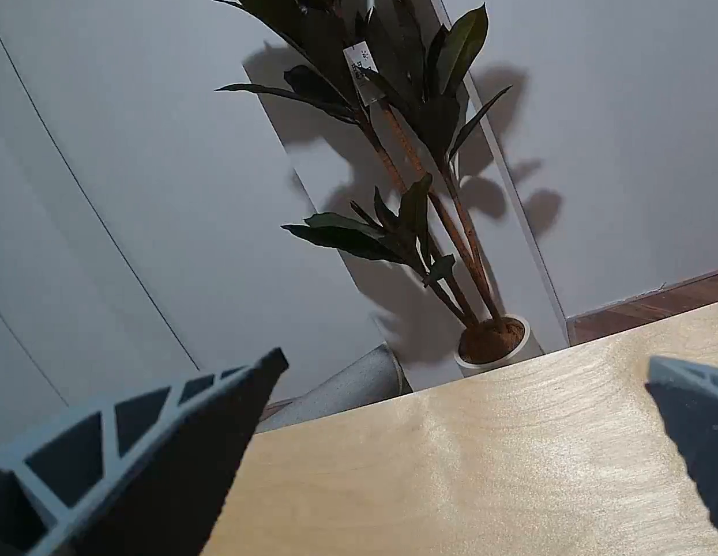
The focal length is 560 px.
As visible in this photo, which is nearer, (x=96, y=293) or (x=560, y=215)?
(x=560, y=215)

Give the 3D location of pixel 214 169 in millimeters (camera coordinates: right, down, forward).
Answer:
(-441, -321, 1734)

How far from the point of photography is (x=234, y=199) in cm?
176.9

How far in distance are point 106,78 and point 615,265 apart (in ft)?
5.35

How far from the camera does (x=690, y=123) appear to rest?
136.0cm

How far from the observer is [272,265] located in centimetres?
185.7

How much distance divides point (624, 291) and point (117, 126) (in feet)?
5.39

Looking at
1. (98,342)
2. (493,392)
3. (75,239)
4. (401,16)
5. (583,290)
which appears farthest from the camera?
(98,342)

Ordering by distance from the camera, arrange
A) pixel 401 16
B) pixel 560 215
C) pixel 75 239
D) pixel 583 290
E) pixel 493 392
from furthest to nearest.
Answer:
pixel 75 239
pixel 583 290
pixel 560 215
pixel 401 16
pixel 493 392

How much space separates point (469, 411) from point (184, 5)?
1.46 metres

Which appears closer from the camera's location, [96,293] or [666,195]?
[666,195]

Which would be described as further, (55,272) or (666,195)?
(55,272)

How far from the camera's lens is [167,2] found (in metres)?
1.51

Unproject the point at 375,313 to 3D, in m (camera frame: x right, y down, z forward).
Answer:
(0.038, 0.106, 1.665)

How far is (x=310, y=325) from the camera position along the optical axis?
76.31 inches

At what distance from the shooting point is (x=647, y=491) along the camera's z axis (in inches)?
12.84

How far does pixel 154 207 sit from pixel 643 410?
172.8 centimetres

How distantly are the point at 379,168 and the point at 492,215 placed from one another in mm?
319

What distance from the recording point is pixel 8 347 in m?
1.95

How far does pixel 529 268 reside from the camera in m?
1.49

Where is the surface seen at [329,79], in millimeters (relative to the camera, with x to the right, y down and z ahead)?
(-71, -405, 1139)

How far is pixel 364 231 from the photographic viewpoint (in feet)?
4.16

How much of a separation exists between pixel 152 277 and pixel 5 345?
0.54 metres
